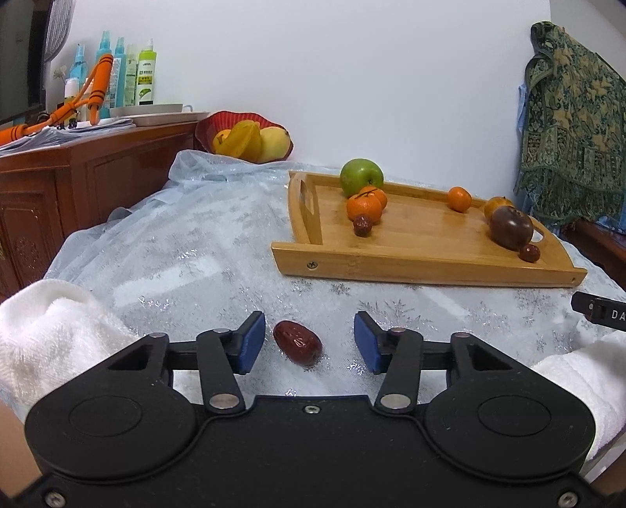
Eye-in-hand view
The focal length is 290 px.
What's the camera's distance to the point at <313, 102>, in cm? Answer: 69.8 cm
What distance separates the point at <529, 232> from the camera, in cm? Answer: 29.5 cm
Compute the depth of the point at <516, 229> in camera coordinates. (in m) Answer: 0.296 m
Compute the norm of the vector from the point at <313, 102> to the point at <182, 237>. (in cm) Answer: 57.1 cm
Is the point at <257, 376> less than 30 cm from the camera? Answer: Yep
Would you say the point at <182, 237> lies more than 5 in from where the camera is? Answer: Yep
